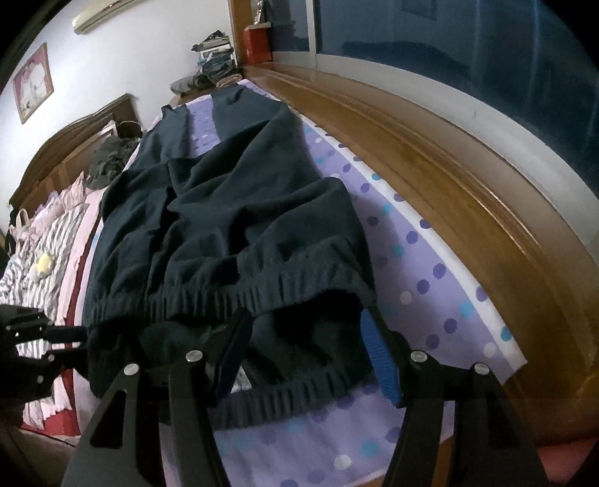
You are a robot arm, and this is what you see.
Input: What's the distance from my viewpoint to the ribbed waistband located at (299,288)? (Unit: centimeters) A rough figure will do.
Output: The ribbed waistband located at (299,288) sits about 14 centimeters away.
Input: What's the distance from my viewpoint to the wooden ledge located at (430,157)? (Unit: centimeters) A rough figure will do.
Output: The wooden ledge located at (430,157) sits about 17 centimeters away.
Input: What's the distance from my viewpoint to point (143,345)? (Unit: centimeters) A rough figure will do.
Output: Point (143,345) sits about 14 centimeters away.
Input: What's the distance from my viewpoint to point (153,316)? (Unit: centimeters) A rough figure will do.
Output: Point (153,316) sits about 15 centimeters away.
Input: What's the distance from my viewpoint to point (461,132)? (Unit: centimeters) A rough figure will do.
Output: Point (461,132) sits about 19 centimeters away.
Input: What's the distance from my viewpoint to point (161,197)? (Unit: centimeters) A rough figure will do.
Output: Point (161,197) sits about 25 centimeters away.
